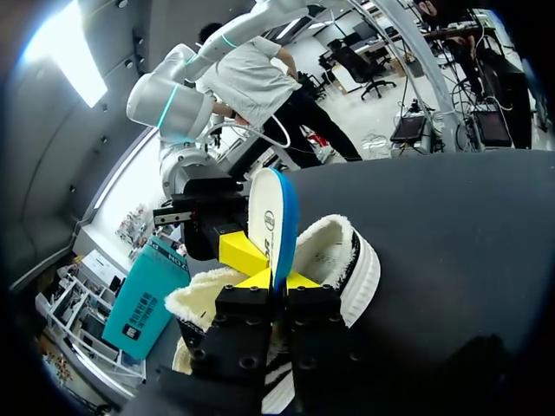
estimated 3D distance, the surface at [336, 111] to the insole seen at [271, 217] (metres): 3.5
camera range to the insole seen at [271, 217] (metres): 0.1
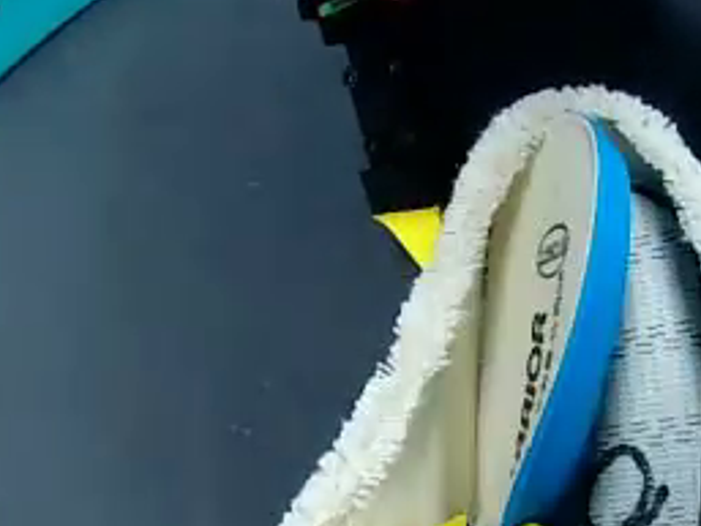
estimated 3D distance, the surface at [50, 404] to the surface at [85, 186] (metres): 0.1
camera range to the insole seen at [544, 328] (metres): 0.1
